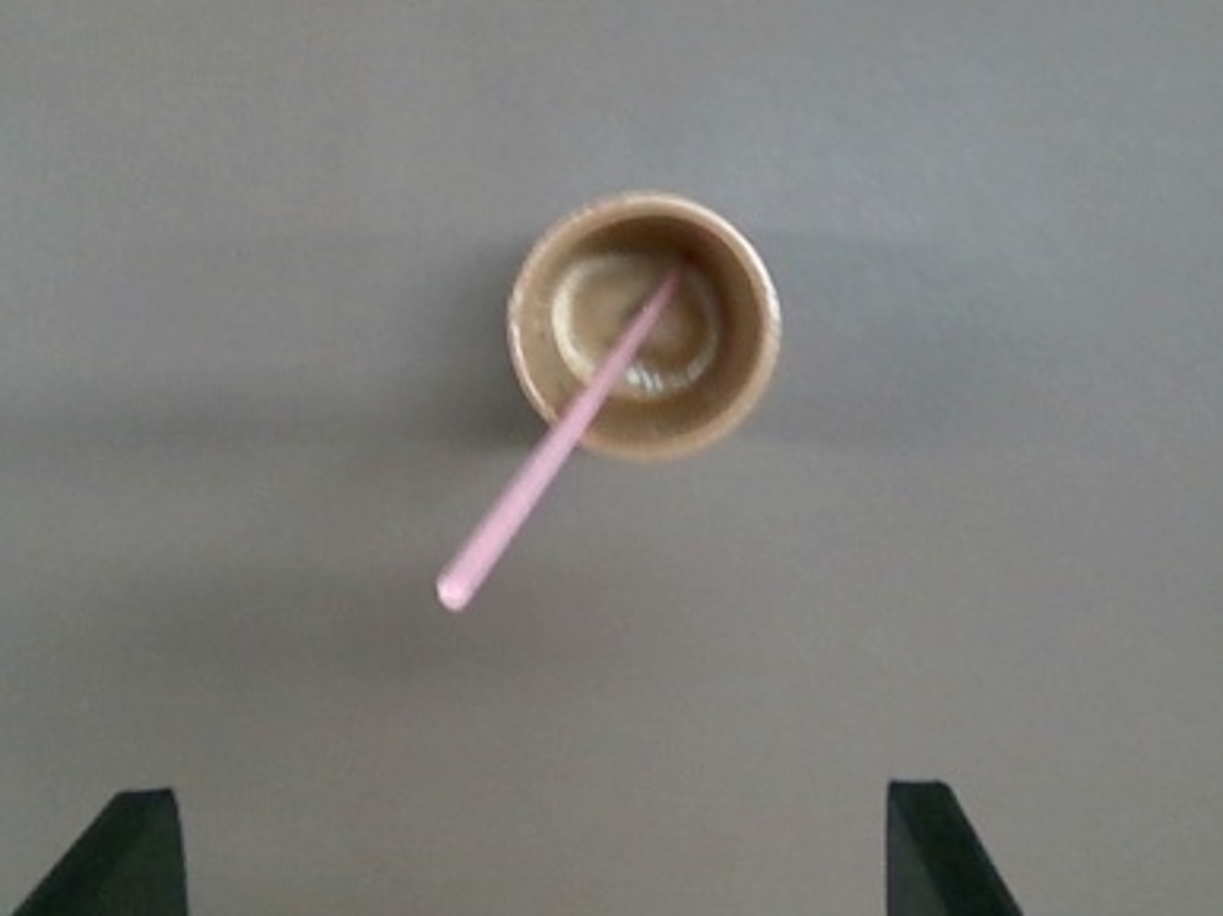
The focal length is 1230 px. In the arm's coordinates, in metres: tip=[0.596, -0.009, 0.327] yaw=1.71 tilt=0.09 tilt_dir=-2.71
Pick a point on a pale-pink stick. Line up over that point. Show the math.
Pale-pink stick: at (514, 508)
Going straight down, the gripper lands at: (602, 484)
Error right in the image ≈ -0.018 m
Error up in the image ≈ 0.017 m
Image right, in the arm's axes = (cos(yaw), sin(yaw)) = (cos(1.71), sin(1.71)) = (-0.139, 0.990)
Image up, in the arm's axes = (-sin(yaw), cos(yaw)) = (-0.990, -0.139)
Move = error right * image right + error up * image up = -0.018 * (-0.139, 0.990) + 0.017 * (-0.990, -0.139) = (-0.014, -0.020) m
Target = tip + move = (0.596, -0.009) + (-0.014, -0.020) = (0.582, -0.029) m
Distance to move = sqrt((-0.014)^2 + (-0.020)^2) = 0.024 m
Lined up before the move (within 0.02 m)? 0.024 >= 0.02, so no
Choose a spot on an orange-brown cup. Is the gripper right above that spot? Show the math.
Orange-brown cup: at (695, 375)
Going straight down, the gripper lands at: (602, 484)
Error right in the image ≈ 0.035 m
Error up in the image ≈ 0.047 m
Image right, in the arm's axes = (cos(yaw), sin(yaw)) = (cos(1.71), sin(1.71)) = (-0.139, 0.990)
Image up, in the arm's axes = (-sin(yaw), cos(yaw)) = (-0.990, -0.139)
Move = error right * image right + error up * image up = 0.035 * (-0.139, 0.990) + 0.047 * (-0.990, -0.139) = (-0.051, 0.028) m
Target = tip + move = (0.596, -0.009) + (-0.051, 0.028) = (0.545, 0.019) m
Distance to move = sqrt((-0.051)^2 + 0.028^2) = 0.058 m
Lined up (within 0.02 m)? 0.058 >= 0.02, so no
